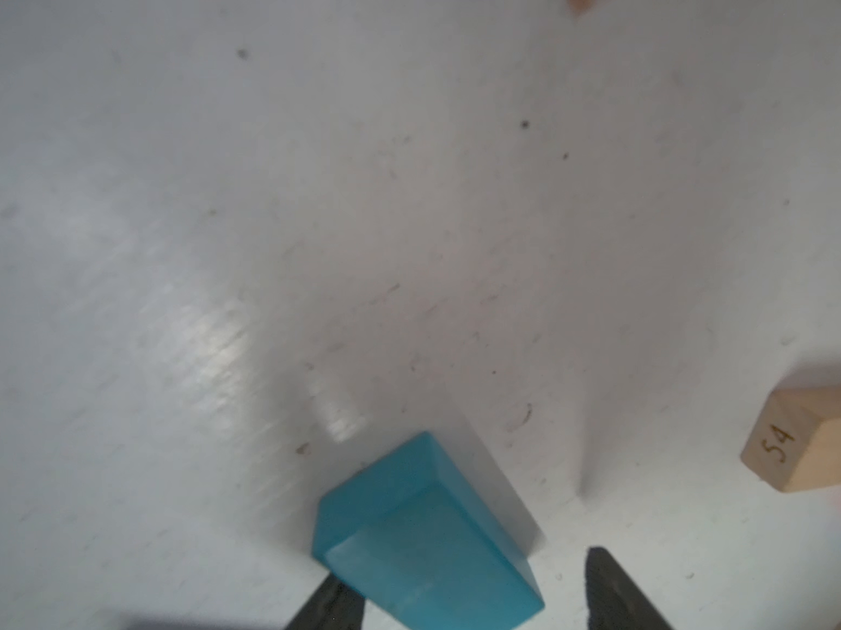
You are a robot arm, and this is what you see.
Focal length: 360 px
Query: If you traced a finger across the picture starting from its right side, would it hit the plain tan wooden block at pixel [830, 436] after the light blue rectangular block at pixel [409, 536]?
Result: No.
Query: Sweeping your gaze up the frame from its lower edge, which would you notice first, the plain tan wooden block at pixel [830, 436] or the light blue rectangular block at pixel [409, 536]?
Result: The light blue rectangular block.
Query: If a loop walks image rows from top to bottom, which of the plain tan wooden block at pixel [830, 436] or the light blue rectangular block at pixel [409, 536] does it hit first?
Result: The plain tan wooden block.
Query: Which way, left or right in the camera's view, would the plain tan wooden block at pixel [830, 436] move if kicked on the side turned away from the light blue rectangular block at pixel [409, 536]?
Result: Left.
